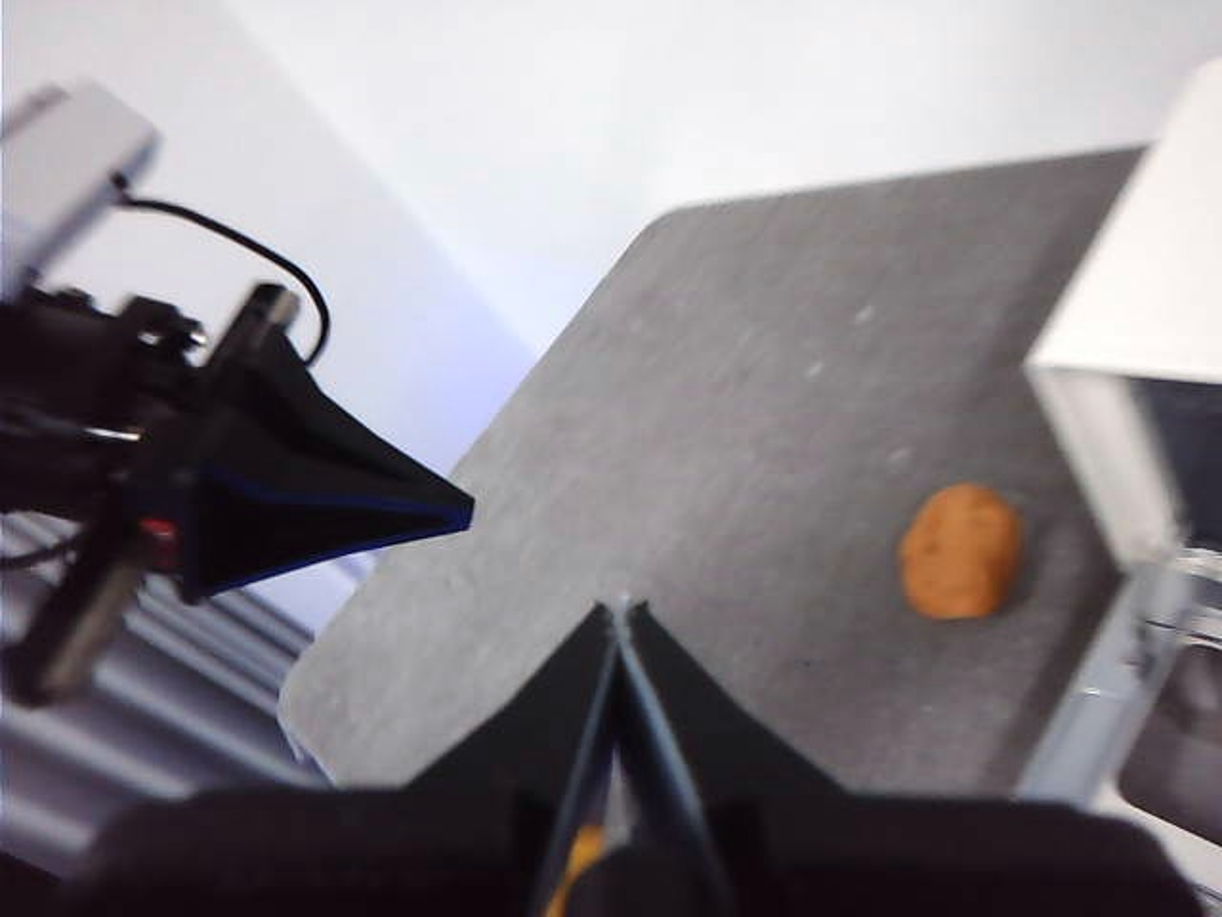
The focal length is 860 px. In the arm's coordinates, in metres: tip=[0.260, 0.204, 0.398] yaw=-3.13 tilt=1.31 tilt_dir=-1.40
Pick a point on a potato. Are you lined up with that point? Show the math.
Potato: at (959, 551)
Spot straight below the gripper: below the picture
Gap right in the picture ≈ 0.046 m
Gap up in the picture ≈ 0.271 m
Picture right, in the arm's axes = (cos(yaw), sin(yaw)) = (cos(-3.13), sin(-3.13)) = (-1.000, -0.012)
Picture up, in the arm's axes = (-sin(yaw), cos(yaw)) = (0.012, -1.000)
Move = gap right · picture right + gap up · picture up = 0.046 · (-1.000, -0.012) + 0.271 · (0.012, -1.000) = (-0.043, -0.272) m
Goal = tip + move = (0.260, 0.204) + (-0.043, -0.272) = (0.217, -0.068) m
Length of the move = √((-0.043)² + (-0.272)²) = 0.275 m
Lined up (within 0.02 m)? 0.275 ≥ 0.02, so no
